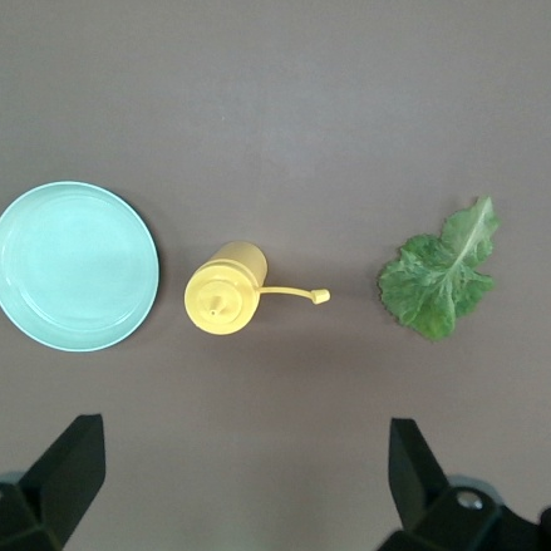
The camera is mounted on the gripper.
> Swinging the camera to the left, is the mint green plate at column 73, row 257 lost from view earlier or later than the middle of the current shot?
Later
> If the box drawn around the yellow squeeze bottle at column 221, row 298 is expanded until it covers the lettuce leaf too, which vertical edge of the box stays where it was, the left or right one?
Left
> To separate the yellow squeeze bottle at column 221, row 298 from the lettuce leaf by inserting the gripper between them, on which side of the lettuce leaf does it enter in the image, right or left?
Left
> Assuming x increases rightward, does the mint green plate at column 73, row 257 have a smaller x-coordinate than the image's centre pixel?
Yes
